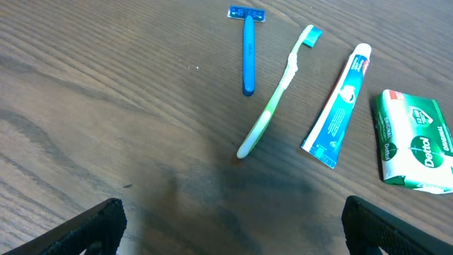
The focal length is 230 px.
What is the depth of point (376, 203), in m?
0.189
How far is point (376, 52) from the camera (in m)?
0.272
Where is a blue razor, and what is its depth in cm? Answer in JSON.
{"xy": [241, 13], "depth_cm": 25.6}
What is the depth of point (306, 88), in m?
0.231
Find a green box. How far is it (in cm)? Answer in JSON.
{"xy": [414, 137], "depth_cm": 18.9}
